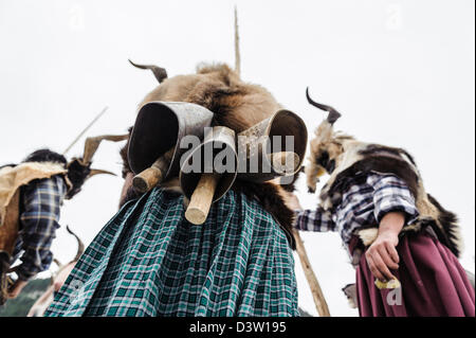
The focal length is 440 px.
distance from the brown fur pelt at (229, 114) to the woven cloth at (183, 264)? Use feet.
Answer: 1.8 feet.
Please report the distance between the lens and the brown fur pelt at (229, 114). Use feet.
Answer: 5.0 feet.
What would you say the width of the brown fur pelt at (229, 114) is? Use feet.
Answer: 2.2 feet.
